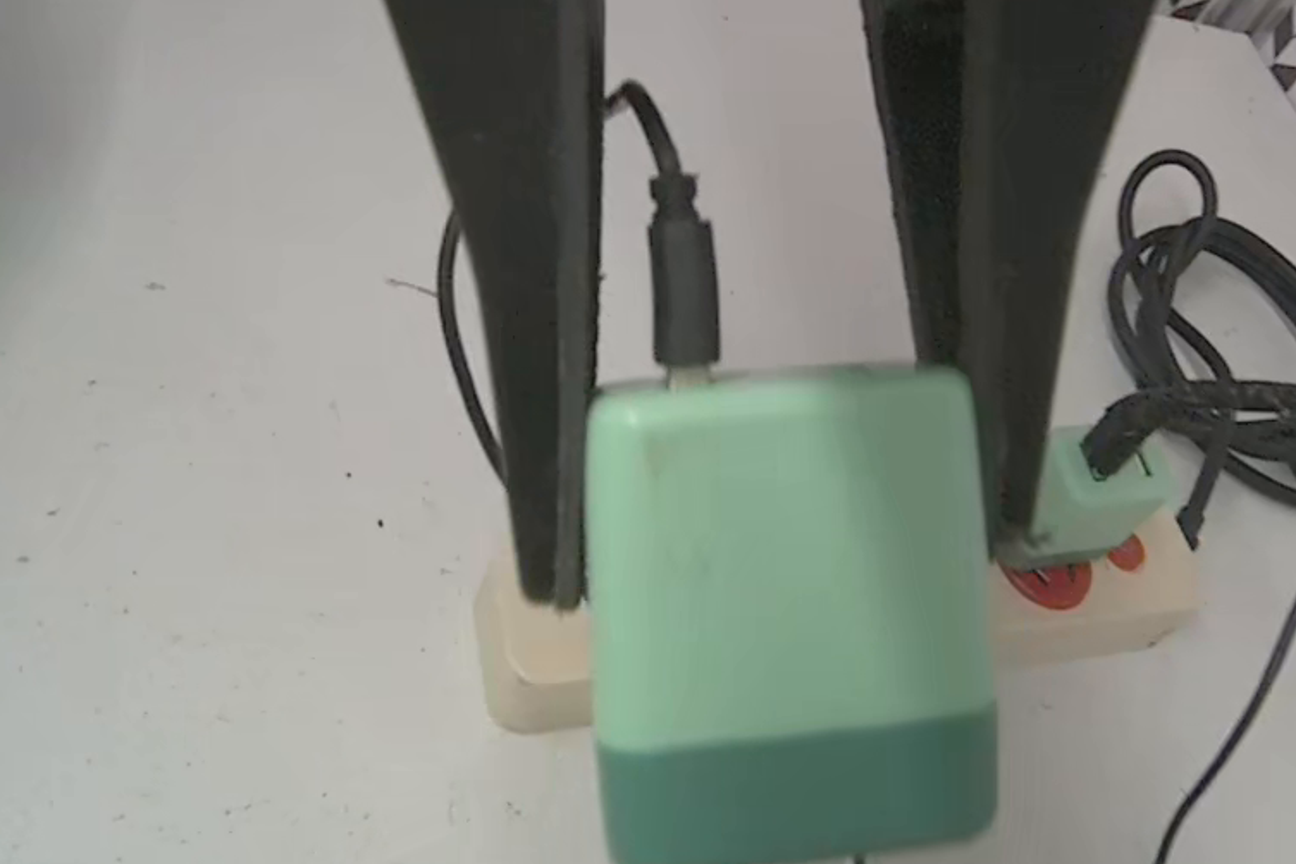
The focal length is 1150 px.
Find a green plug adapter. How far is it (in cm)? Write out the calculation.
Pixel: (789, 723)
Edge pixels: (592, 634), (984, 609)
Apparent size = √((984 − 592)² + (634 − 609)²) = 393 px
True size ≈ 3.6 cm
Distance from the camera = focal length × true size / apparent size = 1150 × 3.6 / 393 = 10.5 cm
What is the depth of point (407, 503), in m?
0.347
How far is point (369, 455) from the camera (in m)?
0.352
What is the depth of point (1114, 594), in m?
0.400
